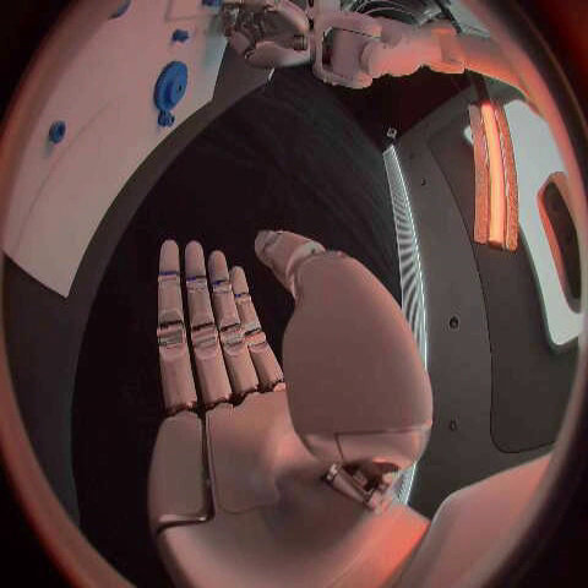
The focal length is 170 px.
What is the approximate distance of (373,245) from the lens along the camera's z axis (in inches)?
53.54

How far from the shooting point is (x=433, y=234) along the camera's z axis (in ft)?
4.56

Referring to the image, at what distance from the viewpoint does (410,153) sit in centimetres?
171.0

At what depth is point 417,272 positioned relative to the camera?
154.1cm

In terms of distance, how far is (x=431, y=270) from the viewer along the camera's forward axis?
137.5 cm

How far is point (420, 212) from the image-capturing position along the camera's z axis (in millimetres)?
1564

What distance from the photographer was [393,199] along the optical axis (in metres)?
1.97

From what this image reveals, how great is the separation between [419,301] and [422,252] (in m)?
0.47

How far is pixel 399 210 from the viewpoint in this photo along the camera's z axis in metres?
1.86

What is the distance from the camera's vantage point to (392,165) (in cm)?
203.1

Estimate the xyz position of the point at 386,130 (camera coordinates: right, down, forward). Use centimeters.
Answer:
(158.5, -215.1, 190.8)

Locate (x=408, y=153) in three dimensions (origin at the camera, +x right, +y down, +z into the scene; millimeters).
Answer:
(1790, -1696, 1749)

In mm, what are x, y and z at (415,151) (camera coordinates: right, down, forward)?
(1829, -1661, 1621)
